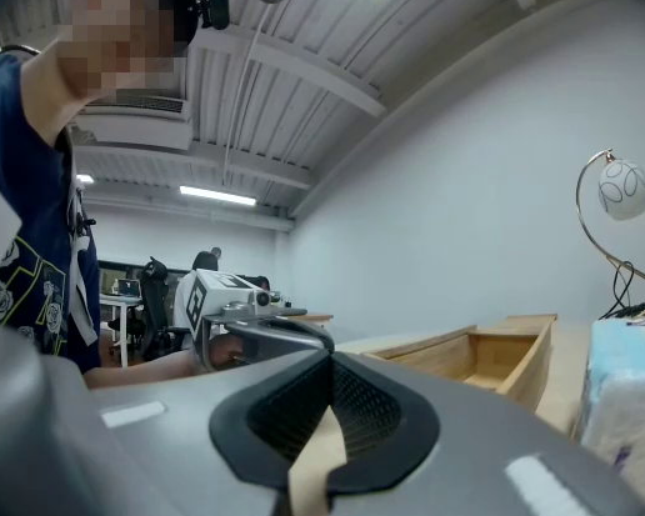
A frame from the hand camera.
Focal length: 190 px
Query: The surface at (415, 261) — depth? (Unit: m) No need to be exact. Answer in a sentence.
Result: The surface at (415, 261) has a depth from the camera of 1.37 m.
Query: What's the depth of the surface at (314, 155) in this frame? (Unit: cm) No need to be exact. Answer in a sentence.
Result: The estimated depth of the surface at (314, 155) from the camera is 277 cm.
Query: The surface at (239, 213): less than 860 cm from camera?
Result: Yes
